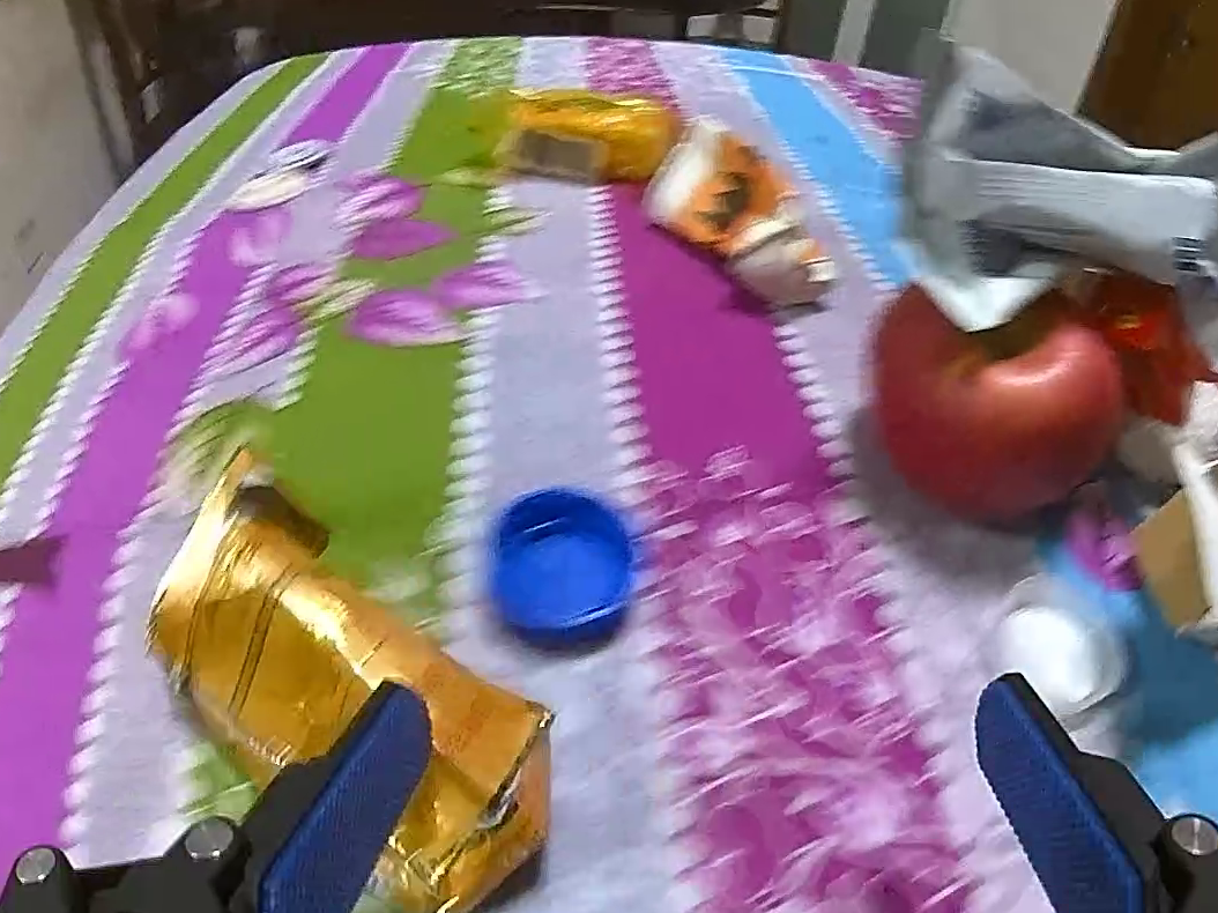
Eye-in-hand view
If a scanner swept across the photo starting from its left edge, which would it reach first, the gold wrapper or the blue cap at column 564, row 566?
Answer: The gold wrapper
Which direction, right or left from the camera's perspective, does the blue cap at column 564, row 566 travel if someone pushes it directly away from the gold wrapper?
Answer: Right
If a ripple spread out evenly in all directions from the camera, which object would it pass second, the gold wrapper or the blue cap at column 564, row 566?
Answer: The blue cap
